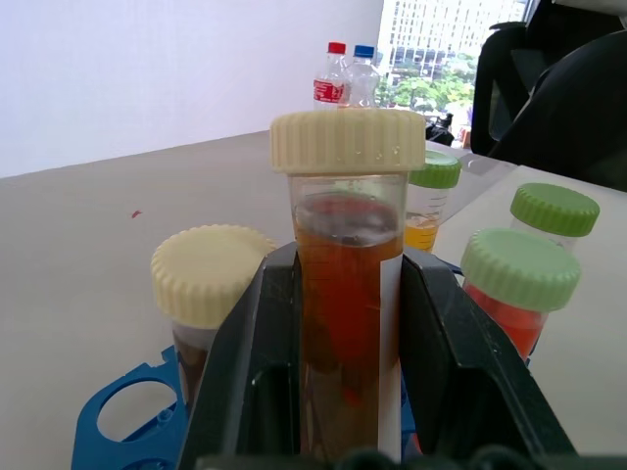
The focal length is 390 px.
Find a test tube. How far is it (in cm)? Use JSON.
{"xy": [521, 278], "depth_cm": 11.9}
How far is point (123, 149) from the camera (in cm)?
57.2
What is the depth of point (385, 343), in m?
0.09
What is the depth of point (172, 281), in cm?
10.5
